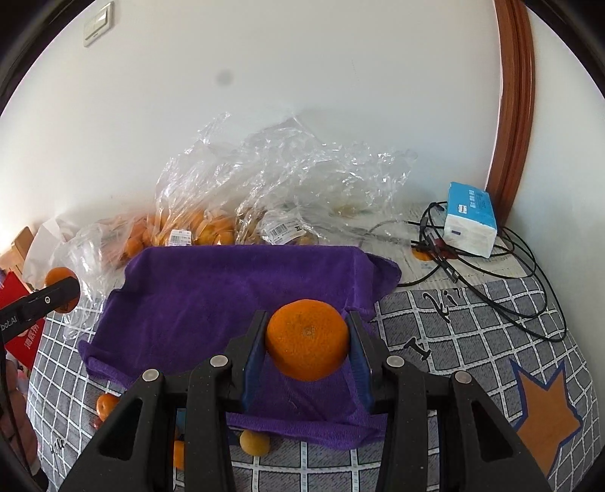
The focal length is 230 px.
Input: Let me check the distance from the spot at pixel [338, 333] to the spot at pixel [416, 172]. (Unit: inches) Round it.
Output: 16
Input: What's the z-distance of the spot at pixel [322, 253] from the camera, in inches? Round it.
Output: 11
Input: Find the real distance, not the image one, between the spot at pixel [319, 427] and the spot at pixel [322, 253]. (Unit: inches) Round it.
Output: 8
Input: Checking: how far is the spot at pixel [475, 199] from my camera right now, in inches? Round it.
Output: 12
